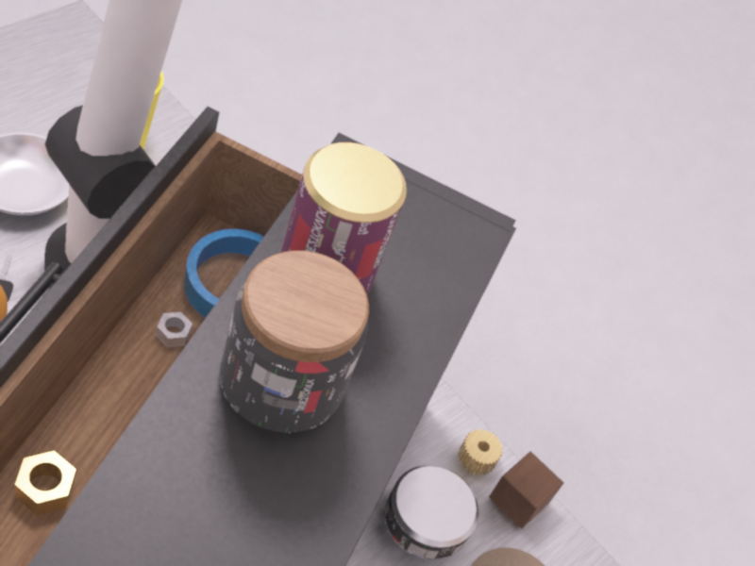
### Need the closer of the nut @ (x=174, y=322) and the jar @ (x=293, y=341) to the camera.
jar

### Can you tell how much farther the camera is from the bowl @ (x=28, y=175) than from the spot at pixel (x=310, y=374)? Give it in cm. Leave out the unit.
51.8

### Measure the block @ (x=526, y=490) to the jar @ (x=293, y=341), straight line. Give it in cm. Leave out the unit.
46.3

